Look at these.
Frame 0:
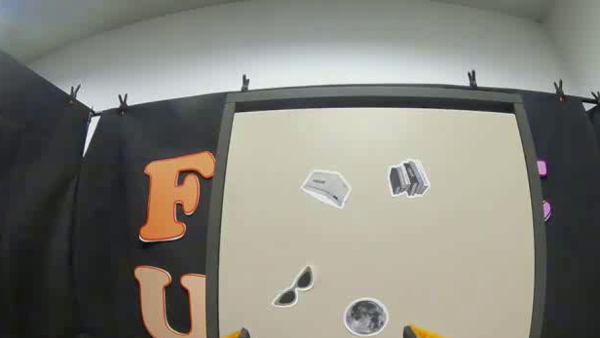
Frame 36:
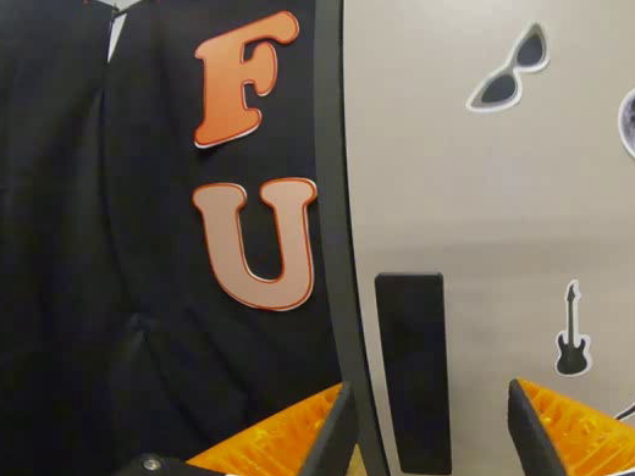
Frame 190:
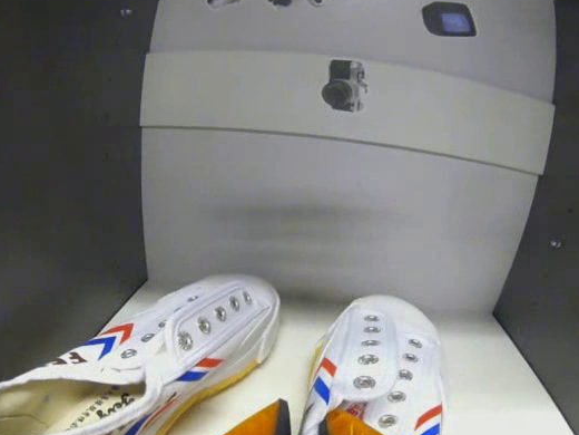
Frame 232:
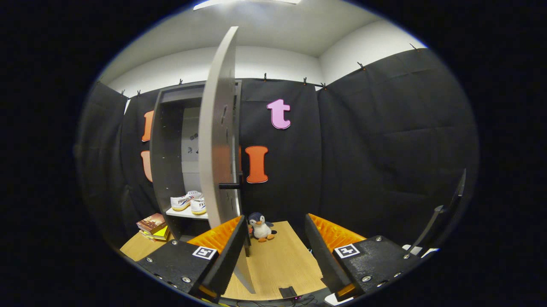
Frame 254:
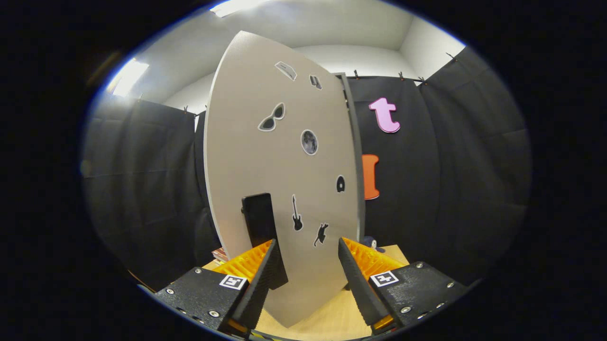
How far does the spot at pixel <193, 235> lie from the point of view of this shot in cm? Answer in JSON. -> {"result_cm": 85.2}
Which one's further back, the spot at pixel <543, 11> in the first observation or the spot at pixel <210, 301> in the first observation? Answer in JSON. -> {"result": "spot at pixel <543, 11> in the first observation"}
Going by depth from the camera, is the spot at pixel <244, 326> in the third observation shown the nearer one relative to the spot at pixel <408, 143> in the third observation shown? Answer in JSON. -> {"result": true}
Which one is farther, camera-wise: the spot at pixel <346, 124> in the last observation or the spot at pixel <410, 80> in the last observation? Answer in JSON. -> {"result": "spot at pixel <410, 80> in the last observation"}
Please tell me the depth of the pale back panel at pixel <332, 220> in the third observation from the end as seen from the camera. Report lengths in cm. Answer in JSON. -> {"result_cm": 28.2}
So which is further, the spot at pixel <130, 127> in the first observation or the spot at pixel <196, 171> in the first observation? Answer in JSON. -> {"result": "spot at pixel <130, 127> in the first observation"}
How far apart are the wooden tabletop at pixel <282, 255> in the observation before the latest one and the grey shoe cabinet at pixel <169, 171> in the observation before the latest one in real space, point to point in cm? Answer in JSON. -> {"result_cm": 73.6}
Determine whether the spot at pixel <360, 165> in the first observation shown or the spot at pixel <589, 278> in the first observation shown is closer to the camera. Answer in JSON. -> {"result": "spot at pixel <360, 165> in the first observation shown"}
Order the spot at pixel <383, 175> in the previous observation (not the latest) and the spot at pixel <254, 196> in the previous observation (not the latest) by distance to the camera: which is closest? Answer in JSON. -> {"result": "spot at pixel <383, 175> in the previous observation (not the latest)"}
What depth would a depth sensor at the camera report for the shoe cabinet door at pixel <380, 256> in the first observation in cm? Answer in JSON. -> {"result_cm": 28.5}
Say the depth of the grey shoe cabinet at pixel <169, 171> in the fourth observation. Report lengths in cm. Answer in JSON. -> {"result_cm": 52.2}
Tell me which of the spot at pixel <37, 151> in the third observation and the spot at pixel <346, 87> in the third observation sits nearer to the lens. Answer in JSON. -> {"result": "spot at pixel <37, 151> in the third observation"}
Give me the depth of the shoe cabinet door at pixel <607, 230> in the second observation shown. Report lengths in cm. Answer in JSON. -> {"result_cm": 14.7}
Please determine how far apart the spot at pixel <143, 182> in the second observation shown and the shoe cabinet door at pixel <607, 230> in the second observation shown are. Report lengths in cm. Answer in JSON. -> {"result_cm": 92.0}
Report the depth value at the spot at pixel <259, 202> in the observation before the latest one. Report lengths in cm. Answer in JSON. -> {"result_cm": 102.0}
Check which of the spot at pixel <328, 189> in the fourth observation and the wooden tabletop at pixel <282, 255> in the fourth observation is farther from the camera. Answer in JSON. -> {"result": "spot at pixel <328, 189> in the fourth observation"}
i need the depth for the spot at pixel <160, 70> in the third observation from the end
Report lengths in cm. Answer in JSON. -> {"result_cm": 25.7}
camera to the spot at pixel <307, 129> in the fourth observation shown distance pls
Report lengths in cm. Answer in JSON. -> {"result_cm": 103.6}
